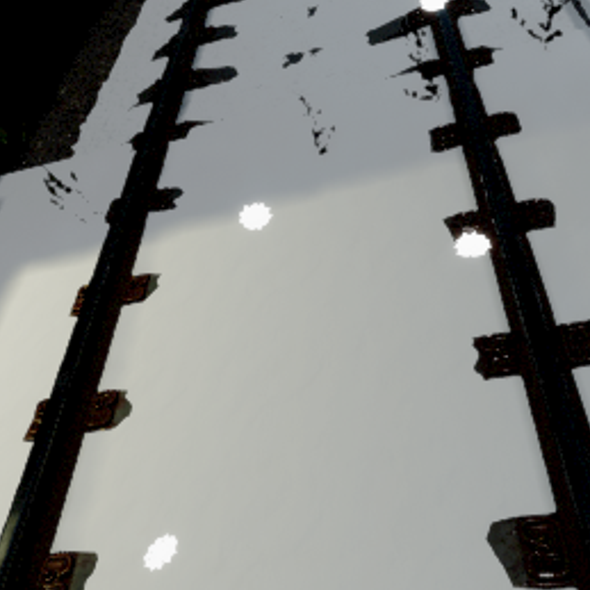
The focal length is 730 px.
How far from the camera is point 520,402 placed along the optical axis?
2.96 metres

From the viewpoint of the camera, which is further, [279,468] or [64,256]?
[64,256]

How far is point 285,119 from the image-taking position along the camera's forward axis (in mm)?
4745

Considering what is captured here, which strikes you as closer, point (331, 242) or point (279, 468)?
point (279, 468)

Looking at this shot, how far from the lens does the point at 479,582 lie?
2606mm

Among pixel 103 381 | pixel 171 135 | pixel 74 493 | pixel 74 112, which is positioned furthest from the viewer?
pixel 74 112

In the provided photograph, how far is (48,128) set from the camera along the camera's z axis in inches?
235

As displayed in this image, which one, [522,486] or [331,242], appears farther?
[331,242]

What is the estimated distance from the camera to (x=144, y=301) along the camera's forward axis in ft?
12.9

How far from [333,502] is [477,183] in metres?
1.75

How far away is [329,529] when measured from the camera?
2.85 meters

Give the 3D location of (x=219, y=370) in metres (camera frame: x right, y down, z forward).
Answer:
(-0.36, 0.31, 3.48)

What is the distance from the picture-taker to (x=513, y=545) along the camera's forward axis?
2.64 m

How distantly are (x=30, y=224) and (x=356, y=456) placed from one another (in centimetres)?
291

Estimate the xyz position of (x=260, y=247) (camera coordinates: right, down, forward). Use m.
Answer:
(-0.20, -0.28, 3.99)

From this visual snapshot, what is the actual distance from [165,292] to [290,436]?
1193 mm

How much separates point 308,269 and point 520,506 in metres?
1.48

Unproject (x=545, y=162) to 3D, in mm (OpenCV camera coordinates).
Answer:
(1253, -694, 3749)

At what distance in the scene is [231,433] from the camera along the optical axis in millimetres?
3246

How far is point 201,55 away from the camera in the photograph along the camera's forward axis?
19.3 ft

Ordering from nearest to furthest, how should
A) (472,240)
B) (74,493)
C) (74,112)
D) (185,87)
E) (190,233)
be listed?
(472,240)
(74,493)
(190,233)
(185,87)
(74,112)

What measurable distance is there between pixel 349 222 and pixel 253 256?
542mm

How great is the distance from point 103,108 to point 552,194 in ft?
12.8
